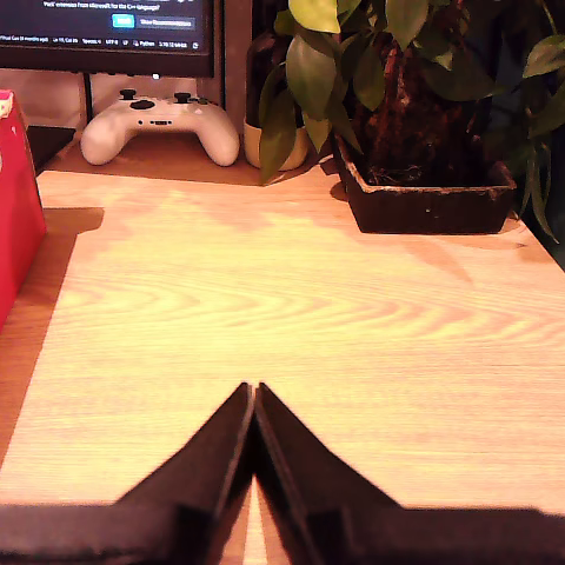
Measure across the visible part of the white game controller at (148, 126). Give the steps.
Physical size ≈ 14.7 cm
Endpoints: (86, 126), (233, 128)
Size in pixels = √((233 − 86)² + (128 − 126)²) = 147 px
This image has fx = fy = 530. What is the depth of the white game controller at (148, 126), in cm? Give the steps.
Distance = focal length × physical size ÷ size in pixels = 530 × 14.7 ÷ 147 = 53.0 cm
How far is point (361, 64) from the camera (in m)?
0.400
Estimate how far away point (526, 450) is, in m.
0.269
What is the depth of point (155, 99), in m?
0.565
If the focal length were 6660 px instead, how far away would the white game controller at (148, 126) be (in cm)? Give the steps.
Distance = focal length × physical size ÷ size in pixels = 6660 × 14.7 ÷ 147 = 666.0 cm
